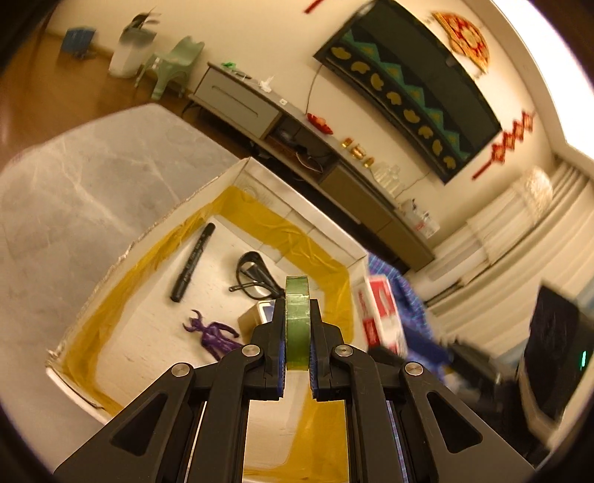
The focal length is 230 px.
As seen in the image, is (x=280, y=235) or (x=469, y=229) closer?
(x=280, y=235)

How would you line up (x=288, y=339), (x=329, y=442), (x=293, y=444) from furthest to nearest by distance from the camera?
(x=293, y=444)
(x=329, y=442)
(x=288, y=339)

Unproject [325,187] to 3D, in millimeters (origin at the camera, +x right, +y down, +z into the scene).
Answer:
(214, -400, 1498)

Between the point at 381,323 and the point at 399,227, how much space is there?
1612 mm

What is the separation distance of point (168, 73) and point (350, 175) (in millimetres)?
1530

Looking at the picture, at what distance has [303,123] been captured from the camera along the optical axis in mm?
1267

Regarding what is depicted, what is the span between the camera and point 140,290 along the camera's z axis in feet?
0.678

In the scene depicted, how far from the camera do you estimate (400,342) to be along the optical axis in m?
0.146

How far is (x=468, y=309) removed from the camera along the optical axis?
1570mm

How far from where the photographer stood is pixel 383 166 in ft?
5.309

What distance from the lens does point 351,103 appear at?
4.630ft

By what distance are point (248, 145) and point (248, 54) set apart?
0.755m

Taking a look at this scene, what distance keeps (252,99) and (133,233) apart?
4.362 feet

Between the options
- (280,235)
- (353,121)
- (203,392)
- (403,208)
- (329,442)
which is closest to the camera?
(203,392)

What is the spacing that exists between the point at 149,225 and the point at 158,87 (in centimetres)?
165.9

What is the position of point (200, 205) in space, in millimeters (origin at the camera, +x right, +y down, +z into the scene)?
(-95, -43, 219)

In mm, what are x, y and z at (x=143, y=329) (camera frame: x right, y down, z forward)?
(-155, 84, 188)

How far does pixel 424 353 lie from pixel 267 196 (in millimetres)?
260

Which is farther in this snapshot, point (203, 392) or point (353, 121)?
point (353, 121)

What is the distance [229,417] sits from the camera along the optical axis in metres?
0.047

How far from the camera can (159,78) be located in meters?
1.112

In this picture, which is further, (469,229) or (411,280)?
(411,280)

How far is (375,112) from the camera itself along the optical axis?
1420mm
